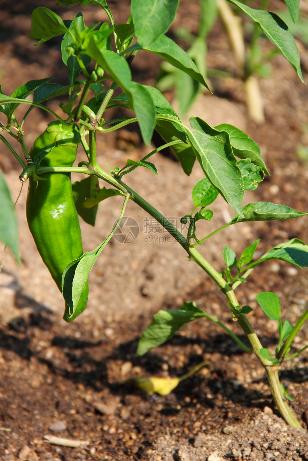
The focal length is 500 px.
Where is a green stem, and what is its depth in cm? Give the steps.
Pixel: (221, 284)
Opposite edges: (97, 165), (298, 425)
Span in the image = √((298 - 97)² + (425 - 165)²) = 329 px
True span ≈ 21.6 cm
Distance from the camera = focal length × true span / span in the image = 500 × 21.6 / 329 = 32.8 cm
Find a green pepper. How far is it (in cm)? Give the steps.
Pixel: (57, 206)
Opposite edges: (51, 122), (68, 321)
Span in the image = √((68 - 51)² + (321 - 122)²) = 200 px
True span ≈ 13.3 cm
Distance from the camera = focal length × true span / span in the image = 500 × 13.3 / 200 = 33.2 cm
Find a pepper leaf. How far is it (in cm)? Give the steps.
Pixel: (217, 161)
Opposite edges: (193, 116), (242, 216)
Span in the image = √((242 - 193)² + (216 - 116)²) = 111 px
True span ≈ 6.3 cm
Distance from the camera = focal length × true span / span in the image = 500 × 6.3 / 111 = 28.4 cm
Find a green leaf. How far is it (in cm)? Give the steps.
Pixel: (81, 276)
Opposite edges: (65, 319), (127, 196)
Span in the image = √((127 - 65)² + (319 - 196)²) = 138 px
True span ≈ 8.4 cm
Distance from the camera = focal length × true span / span in the image = 500 × 8.4 / 138 = 30.4 cm
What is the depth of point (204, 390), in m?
0.415
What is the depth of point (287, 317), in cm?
44.2
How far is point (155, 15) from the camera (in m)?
0.246
